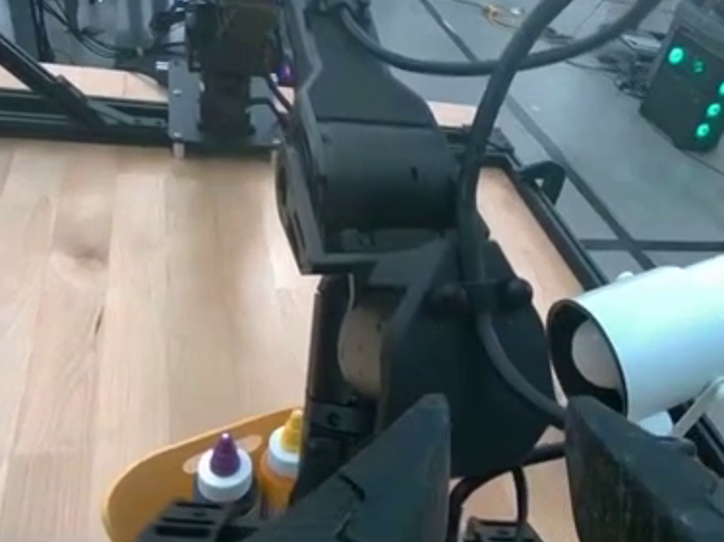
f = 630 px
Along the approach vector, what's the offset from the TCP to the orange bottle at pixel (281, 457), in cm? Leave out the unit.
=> 20.4
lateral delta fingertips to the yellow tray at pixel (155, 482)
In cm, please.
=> left by 17.3
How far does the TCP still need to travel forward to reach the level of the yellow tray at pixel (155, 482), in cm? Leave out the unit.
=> 19.6
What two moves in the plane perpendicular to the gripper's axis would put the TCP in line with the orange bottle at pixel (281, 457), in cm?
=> left by 10.5, then down by 13.4
